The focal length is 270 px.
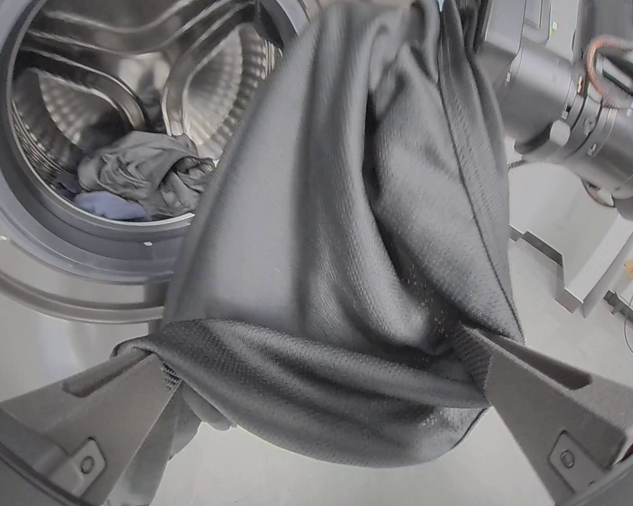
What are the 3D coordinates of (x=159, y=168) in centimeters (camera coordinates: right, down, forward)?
(-21.4, -10.7, 32.3)

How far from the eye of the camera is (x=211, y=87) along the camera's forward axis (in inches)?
16.68

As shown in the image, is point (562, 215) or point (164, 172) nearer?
point (164, 172)

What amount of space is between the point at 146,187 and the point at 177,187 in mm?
43

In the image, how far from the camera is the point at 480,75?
0.082 metres

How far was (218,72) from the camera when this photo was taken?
0.418 m

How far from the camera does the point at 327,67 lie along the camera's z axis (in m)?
0.090

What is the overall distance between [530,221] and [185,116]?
263.6 centimetres

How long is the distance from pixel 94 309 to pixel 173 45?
0.412 m

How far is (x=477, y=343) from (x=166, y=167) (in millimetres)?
381

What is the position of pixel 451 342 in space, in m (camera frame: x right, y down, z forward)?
(0.048, 0.034, 0.092)

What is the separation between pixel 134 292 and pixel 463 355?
0.321 meters

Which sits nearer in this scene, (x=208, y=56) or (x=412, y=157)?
(x=412, y=157)

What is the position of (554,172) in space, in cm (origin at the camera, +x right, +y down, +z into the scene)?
(194.0, -55.2, 167.7)

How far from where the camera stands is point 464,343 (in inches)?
3.47

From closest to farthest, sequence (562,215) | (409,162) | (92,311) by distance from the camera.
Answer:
(409,162), (92,311), (562,215)

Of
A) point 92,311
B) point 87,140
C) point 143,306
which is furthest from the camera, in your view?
point 87,140

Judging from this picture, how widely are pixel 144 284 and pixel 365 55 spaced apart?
310mm

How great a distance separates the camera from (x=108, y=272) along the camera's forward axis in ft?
0.799

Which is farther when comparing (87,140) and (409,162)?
(87,140)

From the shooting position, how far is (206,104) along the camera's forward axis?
0.441 metres

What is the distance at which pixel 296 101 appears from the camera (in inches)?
3.69

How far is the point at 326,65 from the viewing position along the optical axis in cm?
9.0
